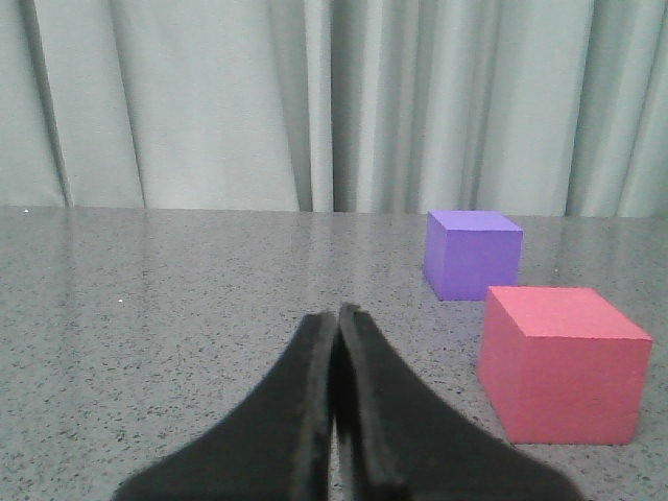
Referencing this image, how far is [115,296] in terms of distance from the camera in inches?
15.85

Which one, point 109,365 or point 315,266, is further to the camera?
point 315,266

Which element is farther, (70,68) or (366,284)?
(70,68)

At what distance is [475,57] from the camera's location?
2.083ft

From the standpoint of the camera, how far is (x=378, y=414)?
73mm

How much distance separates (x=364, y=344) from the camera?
100mm

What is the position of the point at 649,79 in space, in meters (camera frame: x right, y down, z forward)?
(0.388, -0.182, 0.637)

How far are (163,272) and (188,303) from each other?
0.234ft

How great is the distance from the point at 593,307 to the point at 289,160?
0.451m

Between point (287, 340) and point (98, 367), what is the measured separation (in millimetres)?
115

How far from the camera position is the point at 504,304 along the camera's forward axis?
27.0 centimetres

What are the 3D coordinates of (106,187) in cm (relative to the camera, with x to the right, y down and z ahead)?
(-28.8, -5.0, 65.0)

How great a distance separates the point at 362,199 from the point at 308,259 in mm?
205

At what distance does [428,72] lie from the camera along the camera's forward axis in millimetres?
643

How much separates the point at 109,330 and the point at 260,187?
1.104ft

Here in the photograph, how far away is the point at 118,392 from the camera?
284mm

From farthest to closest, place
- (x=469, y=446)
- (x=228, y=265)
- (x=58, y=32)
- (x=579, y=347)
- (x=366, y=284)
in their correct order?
(x=58, y=32), (x=228, y=265), (x=366, y=284), (x=579, y=347), (x=469, y=446)

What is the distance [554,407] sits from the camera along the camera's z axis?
0.812 feet

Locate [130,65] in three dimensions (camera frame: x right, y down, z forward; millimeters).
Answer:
(-243, -193, 615)

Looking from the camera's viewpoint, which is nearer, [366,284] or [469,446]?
[469,446]

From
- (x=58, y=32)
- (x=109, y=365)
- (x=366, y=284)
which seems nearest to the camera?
(x=109, y=365)

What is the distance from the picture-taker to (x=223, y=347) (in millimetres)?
333

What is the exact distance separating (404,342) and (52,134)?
53.3cm
